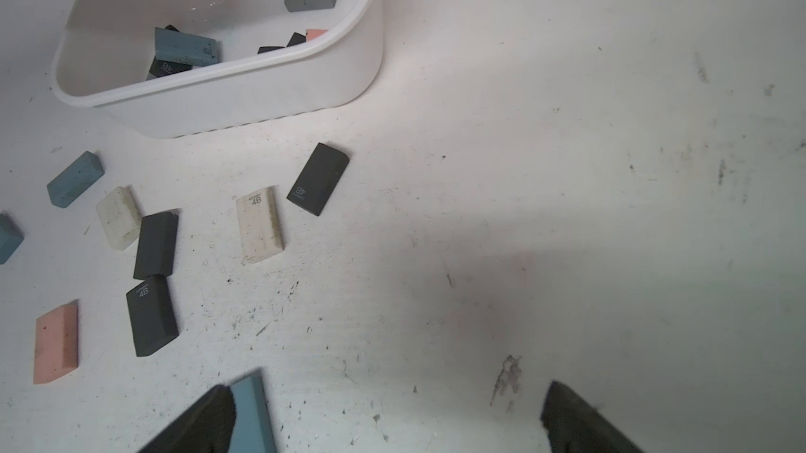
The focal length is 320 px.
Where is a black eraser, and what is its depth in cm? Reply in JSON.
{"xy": [326, 164], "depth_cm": 22.2}
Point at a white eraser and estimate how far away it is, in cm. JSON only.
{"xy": [257, 215], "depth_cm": 22.0}
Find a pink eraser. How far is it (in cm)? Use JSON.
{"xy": [56, 325], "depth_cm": 23.0}
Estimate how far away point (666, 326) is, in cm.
15.8
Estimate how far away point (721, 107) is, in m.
0.184
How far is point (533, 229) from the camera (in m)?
0.186
